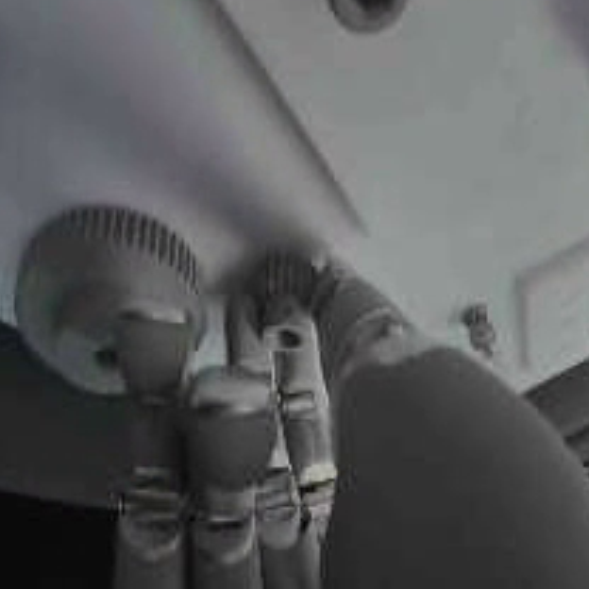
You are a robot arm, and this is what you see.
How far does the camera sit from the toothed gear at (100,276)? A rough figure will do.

The toothed gear at (100,276) sits about 10 cm away.

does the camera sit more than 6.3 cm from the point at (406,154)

Yes.

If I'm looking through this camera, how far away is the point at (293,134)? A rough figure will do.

Its depth is about 10 cm.

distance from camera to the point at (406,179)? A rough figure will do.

10 cm from the camera.

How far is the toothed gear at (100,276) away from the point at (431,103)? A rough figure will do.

Close to 9 cm.

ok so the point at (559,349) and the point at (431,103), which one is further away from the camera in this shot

I think the point at (559,349).

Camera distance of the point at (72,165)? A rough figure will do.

It's roughly 9 cm from the lens.

